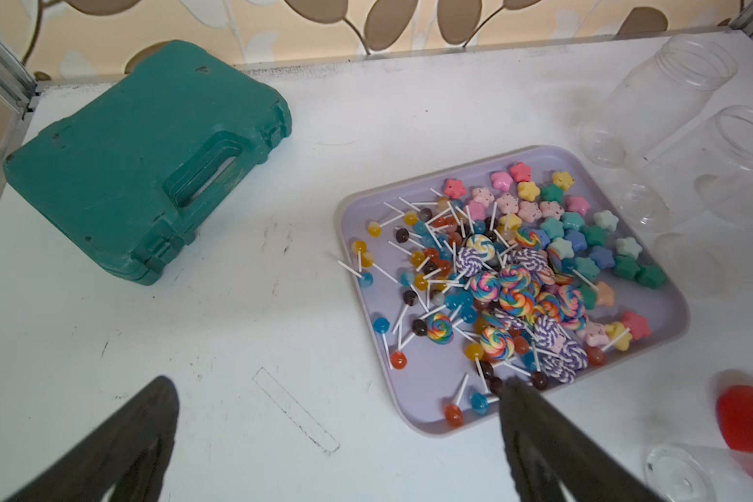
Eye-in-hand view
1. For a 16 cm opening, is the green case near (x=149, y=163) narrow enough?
No.
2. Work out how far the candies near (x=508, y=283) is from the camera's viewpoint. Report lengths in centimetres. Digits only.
30.5
